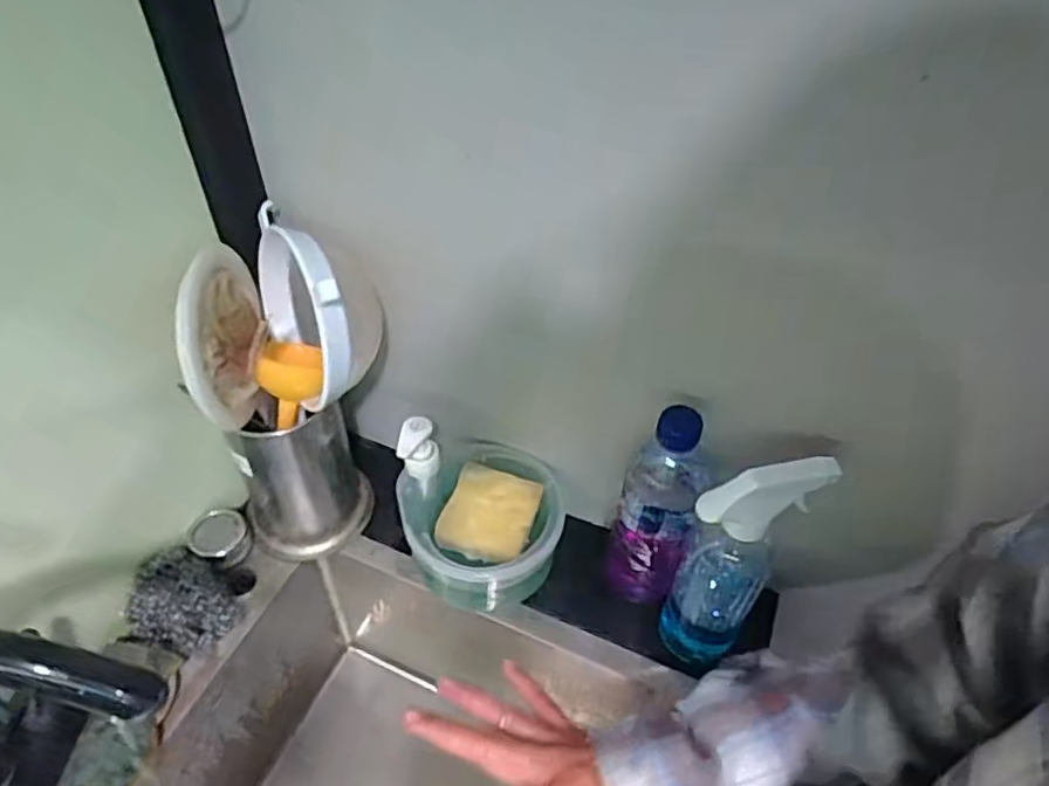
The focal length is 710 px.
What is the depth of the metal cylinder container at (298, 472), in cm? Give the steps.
Edges: (271, 431), (309, 560)
Real size ≈ 12.6 cm
Size in the image = √((309 - 271)² + (560 - 431)²) = 134 px
Distance = focal length × real size / size in the image = 710 × 12.6 / 134 = 66.8 cm
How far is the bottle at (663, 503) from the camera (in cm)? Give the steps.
Edges: (693, 407), (623, 598)
Real size ≈ 17.0 cm
Size in the image = √((693 - 623)² + (598 - 407)²) = 203 px
Distance = focal length × real size / size in the image = 710 × 17.0 / 203 = 59.5 cm
